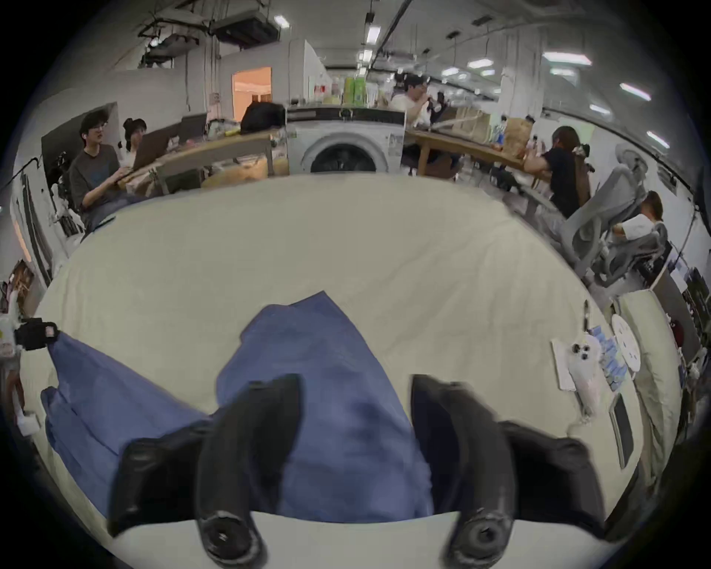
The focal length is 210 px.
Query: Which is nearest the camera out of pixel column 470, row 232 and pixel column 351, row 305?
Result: Pixel column 351, row 305
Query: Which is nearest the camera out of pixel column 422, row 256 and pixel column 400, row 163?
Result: Pixel column 422, row 256
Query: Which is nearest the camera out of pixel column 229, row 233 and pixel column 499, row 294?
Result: Pixel column 499, row 294
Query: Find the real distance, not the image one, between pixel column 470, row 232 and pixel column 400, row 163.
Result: Approx. 78.0 centimetres
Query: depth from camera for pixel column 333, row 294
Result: Approx. 28.0 centimetres
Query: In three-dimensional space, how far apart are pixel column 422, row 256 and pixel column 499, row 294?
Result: Approx. 14.8 centimetres
